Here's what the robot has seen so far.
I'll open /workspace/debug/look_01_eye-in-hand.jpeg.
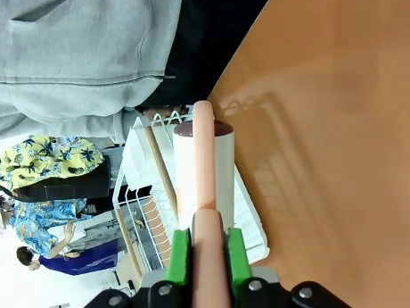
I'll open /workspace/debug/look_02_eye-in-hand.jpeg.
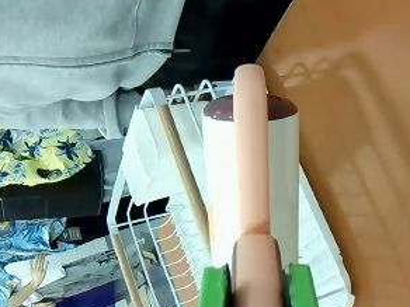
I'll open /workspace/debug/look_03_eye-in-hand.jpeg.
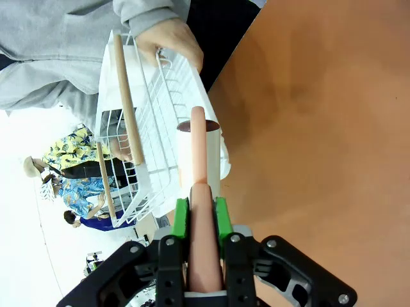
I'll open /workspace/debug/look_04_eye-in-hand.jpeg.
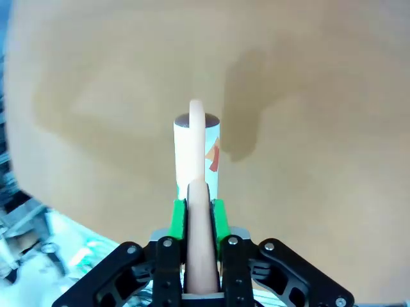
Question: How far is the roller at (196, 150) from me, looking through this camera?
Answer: 19.8 centimeters

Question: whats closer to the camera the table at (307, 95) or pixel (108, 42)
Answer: the table at (307, 95)

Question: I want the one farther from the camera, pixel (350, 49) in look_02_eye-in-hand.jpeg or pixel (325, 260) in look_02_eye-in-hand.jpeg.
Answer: pixel (325, 260) in look_02_eye-in-hand.jpeg

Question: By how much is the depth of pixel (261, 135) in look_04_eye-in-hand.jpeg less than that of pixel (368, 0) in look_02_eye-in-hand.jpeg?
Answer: 11.8 centimeters

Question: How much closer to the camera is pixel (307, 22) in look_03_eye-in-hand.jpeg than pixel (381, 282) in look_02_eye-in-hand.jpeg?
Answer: 17.8 centimeters

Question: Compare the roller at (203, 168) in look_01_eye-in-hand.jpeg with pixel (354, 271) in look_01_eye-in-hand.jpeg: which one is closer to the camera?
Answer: the roller at (203, 168) in look_01_eye-in-hand.jpeg

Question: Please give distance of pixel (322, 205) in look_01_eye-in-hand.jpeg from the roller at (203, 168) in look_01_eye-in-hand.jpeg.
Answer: 28.3 centimeters

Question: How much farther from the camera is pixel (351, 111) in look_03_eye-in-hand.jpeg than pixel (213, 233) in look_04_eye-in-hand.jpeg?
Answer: 14.4 centimeters

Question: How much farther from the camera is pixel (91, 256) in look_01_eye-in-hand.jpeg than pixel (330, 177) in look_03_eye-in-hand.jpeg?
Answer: 385.2 centimeters

